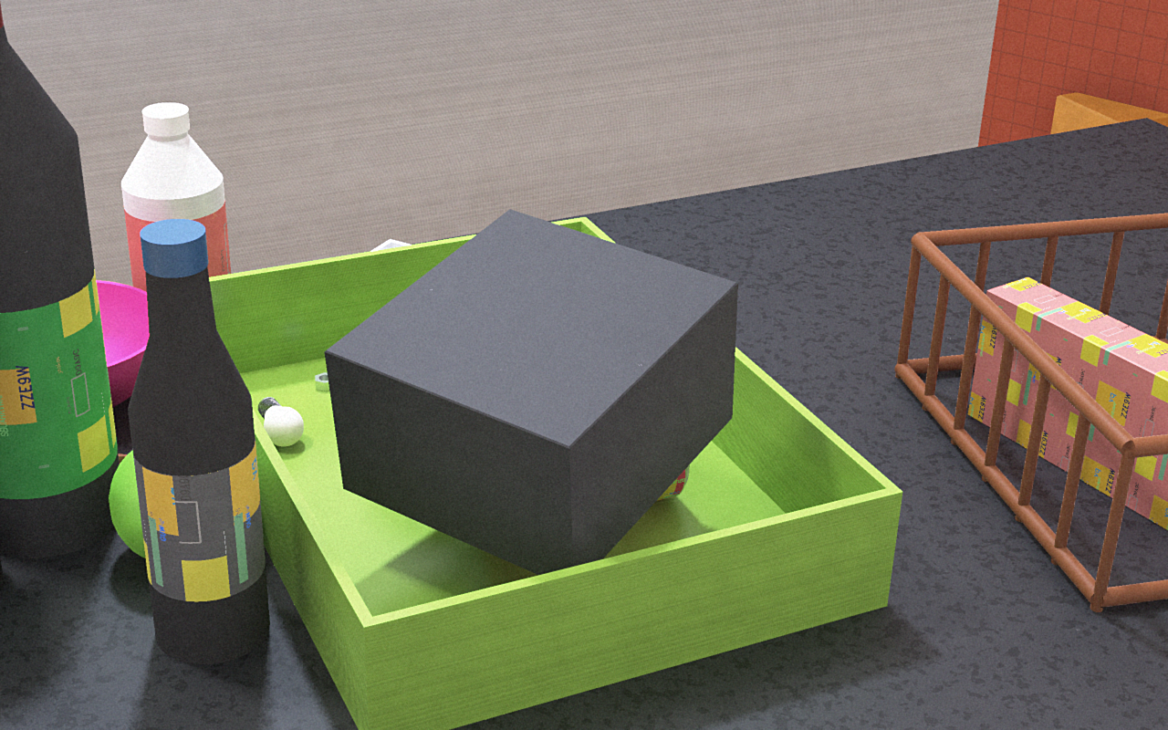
Depth reading at the bottle at column 195, row 463 in inches? A rough figure will do. Digits only. 31
Answer this for the image: the box at column 535, row 391 closer to the camera than the nut at column 322, row 381? Yes.
Report the depth value at the spot at column 259, row 363. Use inches. A rough figure will do. Digits only. 44
What's the distance to the bulb at column 280, row 422 from the camera position in inches? A rough figure will do. Digits only. 40
Next: depth of the spot at column 757, row 507 minus depth of the spot at column 739, row 588. Use inches. A rough figure will do. Digits only. 5
